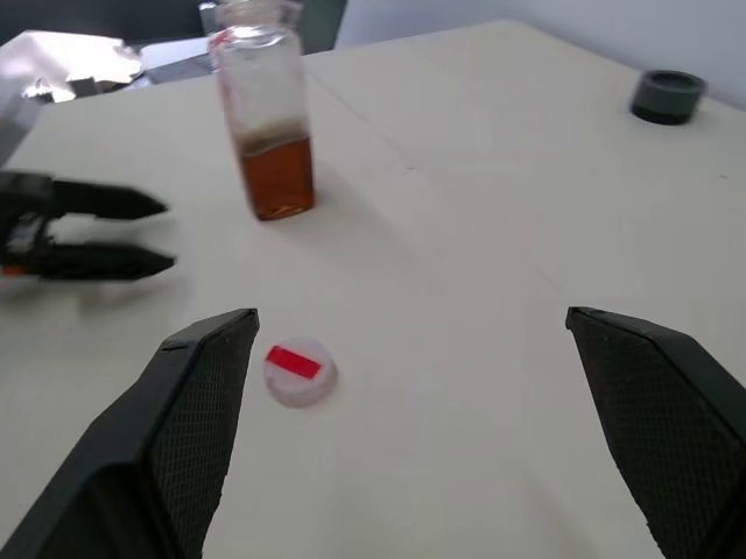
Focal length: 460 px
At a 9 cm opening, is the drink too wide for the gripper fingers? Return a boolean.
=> False
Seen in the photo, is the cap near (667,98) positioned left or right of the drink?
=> Right
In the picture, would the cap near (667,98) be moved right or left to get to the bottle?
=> Left
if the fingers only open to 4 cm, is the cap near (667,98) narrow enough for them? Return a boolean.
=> False
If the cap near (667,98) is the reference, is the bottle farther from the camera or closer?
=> Closer
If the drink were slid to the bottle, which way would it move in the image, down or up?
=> Up
